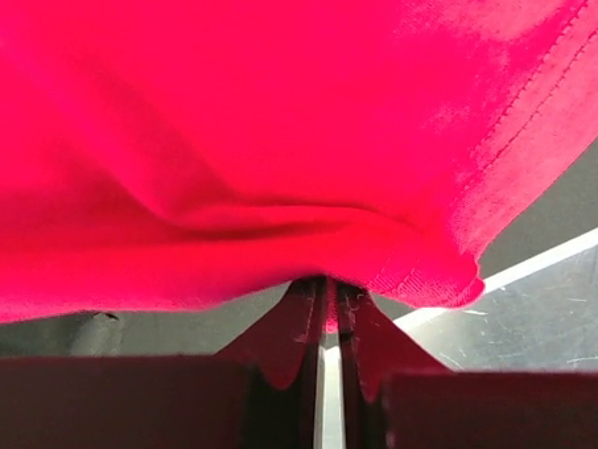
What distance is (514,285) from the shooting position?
0.534ft

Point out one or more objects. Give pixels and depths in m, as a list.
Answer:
- red fabric [246,89]: 0.113 m

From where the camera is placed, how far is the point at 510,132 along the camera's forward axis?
0.120m

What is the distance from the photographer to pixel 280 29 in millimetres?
105

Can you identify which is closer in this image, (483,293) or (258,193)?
(258,193)

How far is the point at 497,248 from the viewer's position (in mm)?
151

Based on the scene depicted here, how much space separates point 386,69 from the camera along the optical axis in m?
0.110

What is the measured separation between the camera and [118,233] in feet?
0.446

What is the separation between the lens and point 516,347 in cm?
18.5

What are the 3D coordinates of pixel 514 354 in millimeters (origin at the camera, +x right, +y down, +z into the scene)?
(81, 49, 187)

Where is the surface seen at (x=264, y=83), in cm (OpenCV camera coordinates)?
(-0.7, -3.1, 11.2)

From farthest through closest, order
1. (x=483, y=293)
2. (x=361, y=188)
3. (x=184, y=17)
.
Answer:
(x=483, y=293)
(x=361, y=188)
(x=184, y=17)

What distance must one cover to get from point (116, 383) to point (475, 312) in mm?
154

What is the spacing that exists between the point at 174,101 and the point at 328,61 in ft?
0.116

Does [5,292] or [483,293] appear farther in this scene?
[483,293]

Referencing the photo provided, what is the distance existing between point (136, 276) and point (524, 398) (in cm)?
11.7

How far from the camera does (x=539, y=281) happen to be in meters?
0.162

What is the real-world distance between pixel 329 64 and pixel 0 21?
0.215 feet
